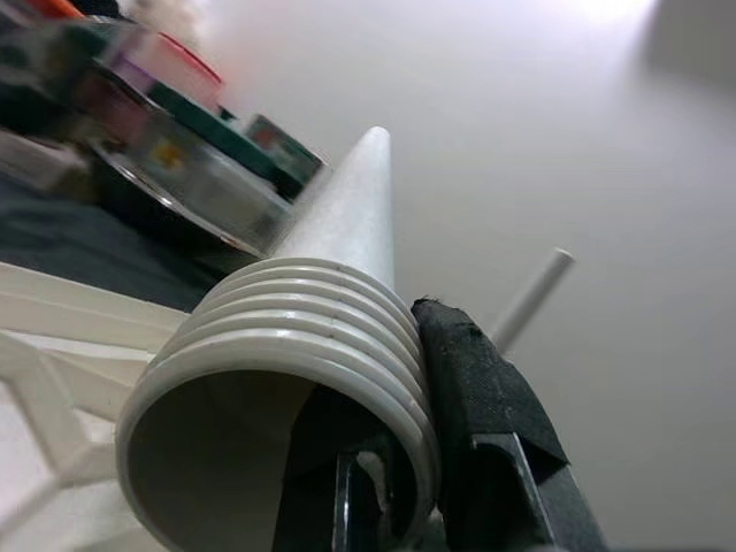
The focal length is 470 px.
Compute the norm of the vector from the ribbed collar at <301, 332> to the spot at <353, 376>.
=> approx 10 millimeters
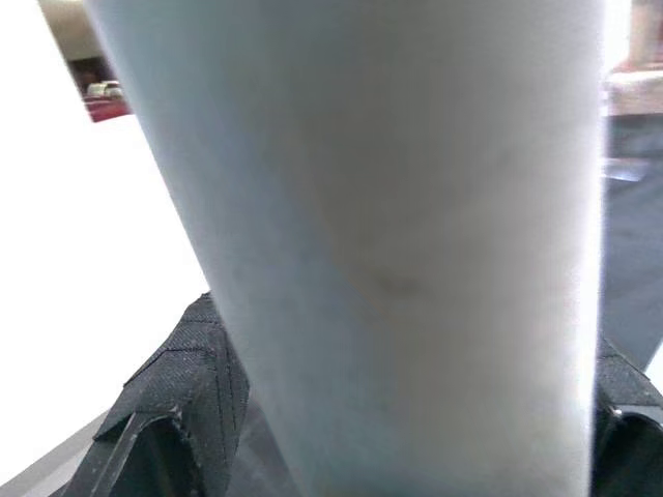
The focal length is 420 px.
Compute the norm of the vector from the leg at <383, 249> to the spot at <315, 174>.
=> approx 12 millimeters
